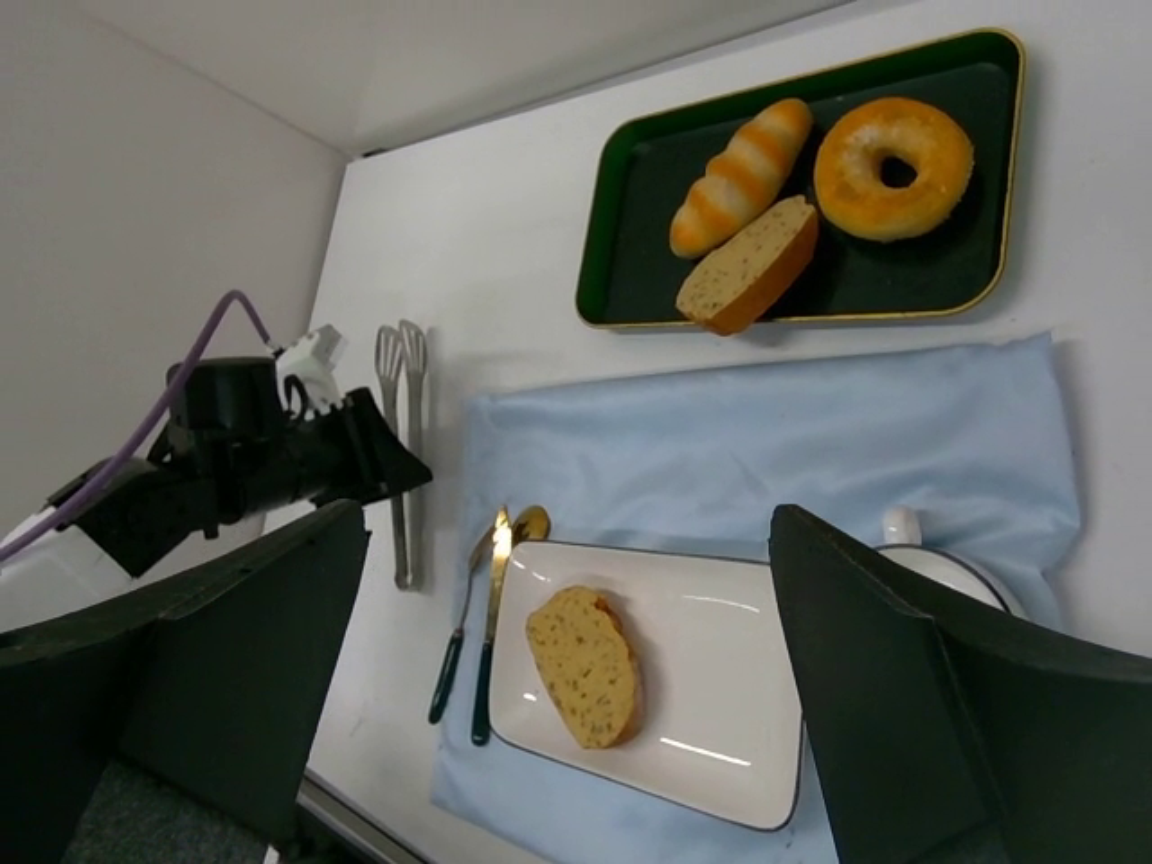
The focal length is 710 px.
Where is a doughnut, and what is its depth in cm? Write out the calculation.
Location: (909, 130)
Endpoints: (821, 142), (960, 198)
Apparent span = √((960 − 821)² + (198 − 142)²) = 150 px
Actual span ≈ 9.4 cm
Depth = focal length × actual span / apparent span = 710 × 9.4 / 150 = 44.5 cm
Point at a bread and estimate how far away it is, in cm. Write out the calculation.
Location: (582, 652)
Endpoints: (557, 594), (621, 743)
Apparent span = √((621 − 557)² + (743 − 594)²) = 162 px
Actual span ≈ 11.1 cm
Depth = focal length × actual span / apparent span = 710 × 11.1 / 162 = 48.6 cm
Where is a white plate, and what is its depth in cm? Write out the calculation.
Location: (713, 751)
Endpoints: (639, 787), (662, 555)
Apparent span = √((662 − 639)² + (787 − 555)²) = 233 px
Actual span ≈ 15.2 cm
Depth = focal length × actual span / apparent span = 710 × 15.2 / 233 = 46.3 cm
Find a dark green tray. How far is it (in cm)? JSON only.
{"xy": [942, 270], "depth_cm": 42.3}
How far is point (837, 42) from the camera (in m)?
0.51
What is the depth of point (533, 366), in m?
0.63
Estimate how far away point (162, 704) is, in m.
0.08
